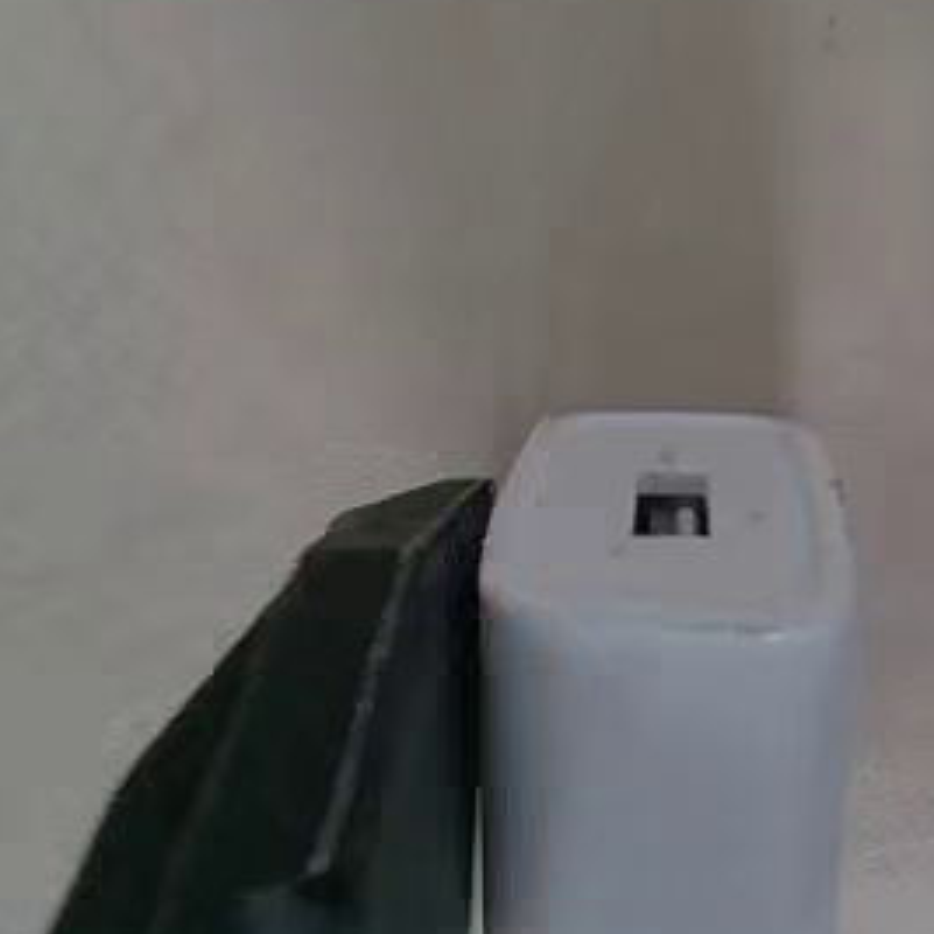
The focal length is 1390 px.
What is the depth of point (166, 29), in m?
0.108
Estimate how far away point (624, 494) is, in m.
0.094
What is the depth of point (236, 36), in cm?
10.8
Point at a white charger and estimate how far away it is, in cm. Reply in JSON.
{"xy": [666, 554], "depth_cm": 8.8}
